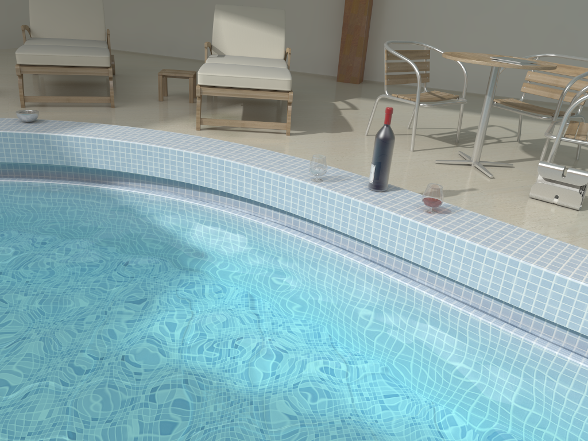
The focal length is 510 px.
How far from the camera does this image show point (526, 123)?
5.12m

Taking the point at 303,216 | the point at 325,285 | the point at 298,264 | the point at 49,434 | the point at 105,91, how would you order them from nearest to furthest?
the point at 49,434
the point at 325,285
the point at 298,264
the point at 303,216
the point at 105,91

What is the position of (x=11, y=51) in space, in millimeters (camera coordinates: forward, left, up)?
(7081, 3924, 2351)

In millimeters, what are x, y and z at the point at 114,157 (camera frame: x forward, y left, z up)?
(3253, 1146, 405)

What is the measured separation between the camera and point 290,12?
6910 millimetres

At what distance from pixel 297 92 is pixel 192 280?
3.86 meters

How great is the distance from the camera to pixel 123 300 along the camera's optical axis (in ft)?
7.19

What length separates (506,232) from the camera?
2.32m

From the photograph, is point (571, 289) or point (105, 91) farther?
point (105, 91)

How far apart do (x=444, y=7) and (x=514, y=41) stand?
95 centimetres

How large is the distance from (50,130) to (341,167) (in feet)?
6.25

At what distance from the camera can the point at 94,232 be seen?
2752mm

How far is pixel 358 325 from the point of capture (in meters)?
2.15

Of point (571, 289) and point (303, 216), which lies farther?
point (303, 216)

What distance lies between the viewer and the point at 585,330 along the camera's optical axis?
6.45 feet

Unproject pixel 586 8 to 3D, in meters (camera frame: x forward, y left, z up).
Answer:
(5.87, -3.37, 2.44)

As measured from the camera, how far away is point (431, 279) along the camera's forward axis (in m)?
2.50

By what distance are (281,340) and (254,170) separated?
1.20 m

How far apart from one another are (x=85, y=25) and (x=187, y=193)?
3.02m

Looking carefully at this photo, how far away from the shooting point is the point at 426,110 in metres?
5.34

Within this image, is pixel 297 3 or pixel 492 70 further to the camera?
pixel 297 3

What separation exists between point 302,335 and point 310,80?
5.20 meters

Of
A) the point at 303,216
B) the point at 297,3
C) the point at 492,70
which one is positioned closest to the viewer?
the point at 303,216
